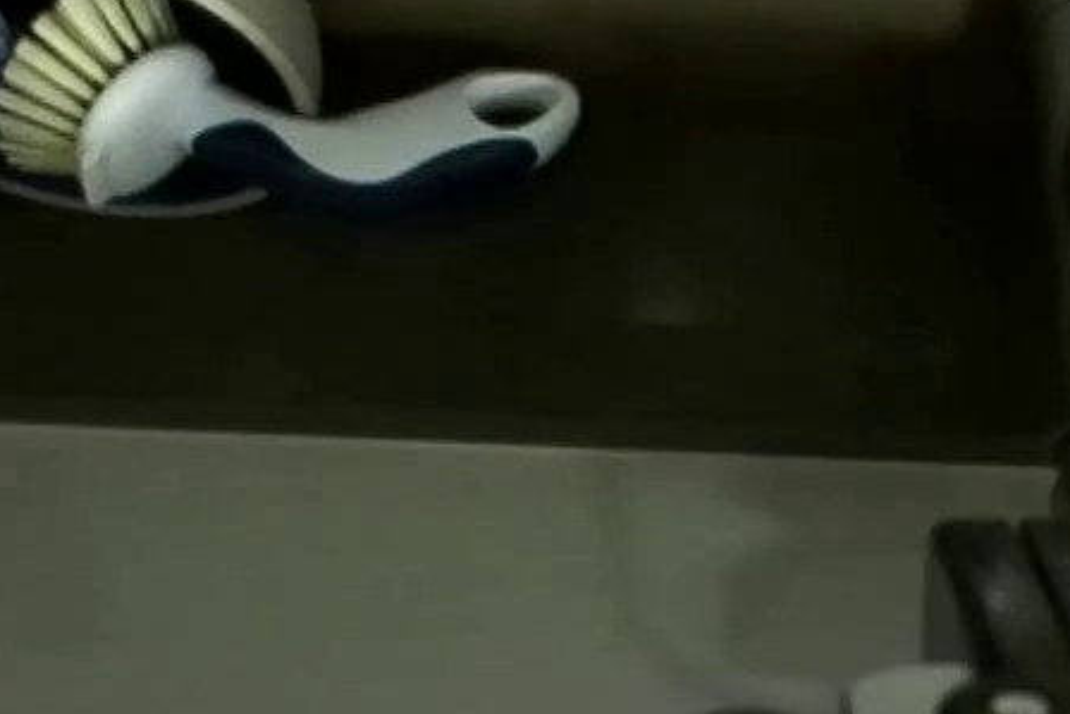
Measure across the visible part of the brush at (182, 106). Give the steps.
Physical size ≈ 13.6 cm
Endpoints: (8, 65), (500, 183)
Size in pixels = √((500 - 8)² + (183 - 65)²) = 506 px
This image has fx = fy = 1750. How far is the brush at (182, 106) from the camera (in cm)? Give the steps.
Distance = focal length · physical size / size in pixels = 1750 · 13.6 / 506 = 47.0 cm
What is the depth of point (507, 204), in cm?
55.2
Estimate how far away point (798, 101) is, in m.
0.558
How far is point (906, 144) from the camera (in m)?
0.556
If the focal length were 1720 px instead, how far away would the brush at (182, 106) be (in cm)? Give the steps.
Distance = focal length · physical size / size in pixels = 1720 · 13.6 / 506 = 46.2 cm
